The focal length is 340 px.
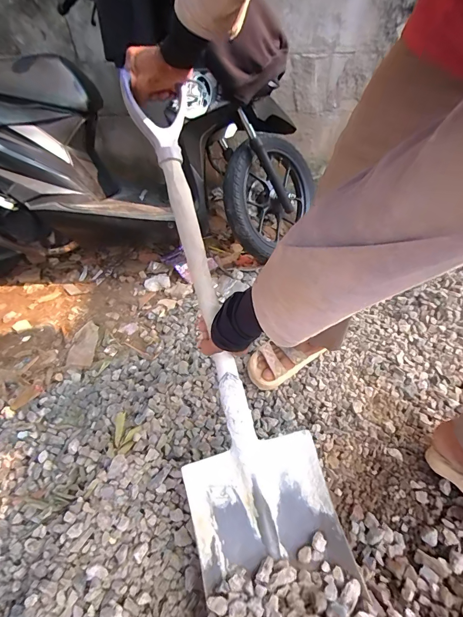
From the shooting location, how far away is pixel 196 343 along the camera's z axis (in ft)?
3.708

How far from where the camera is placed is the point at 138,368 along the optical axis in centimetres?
108.8

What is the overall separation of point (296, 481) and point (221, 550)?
167 mm

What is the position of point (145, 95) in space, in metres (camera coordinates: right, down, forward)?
(-0.148, -0.367, 0.588)

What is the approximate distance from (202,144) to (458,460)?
106.0 centimetres

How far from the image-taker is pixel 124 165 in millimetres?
1853

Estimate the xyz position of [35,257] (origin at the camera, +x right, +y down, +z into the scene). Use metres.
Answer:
(-0.866, -0.224, 1.513)

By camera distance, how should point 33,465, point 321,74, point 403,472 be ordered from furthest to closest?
point 321,74, point 33,465, point 403,472

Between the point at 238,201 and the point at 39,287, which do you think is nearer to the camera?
the point at 238,201

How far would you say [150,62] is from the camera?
22.50 inches

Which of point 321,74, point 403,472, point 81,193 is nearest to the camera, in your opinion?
point 403,472

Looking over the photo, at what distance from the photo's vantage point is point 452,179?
0.595ft

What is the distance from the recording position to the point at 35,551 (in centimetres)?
66.7

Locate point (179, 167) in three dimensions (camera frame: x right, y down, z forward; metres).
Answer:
(-0.093, -0.248, 0.604)

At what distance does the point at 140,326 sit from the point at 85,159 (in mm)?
605

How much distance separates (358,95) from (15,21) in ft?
4.576

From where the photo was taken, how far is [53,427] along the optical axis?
0.933 meters

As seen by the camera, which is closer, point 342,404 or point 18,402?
point 342,404

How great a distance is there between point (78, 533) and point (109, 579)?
0.337ft

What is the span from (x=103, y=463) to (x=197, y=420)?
0.230 meters

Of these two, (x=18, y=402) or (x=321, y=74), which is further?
(x=321, y=74)

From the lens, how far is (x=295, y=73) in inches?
55.57

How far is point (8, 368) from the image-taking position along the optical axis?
115.7cm
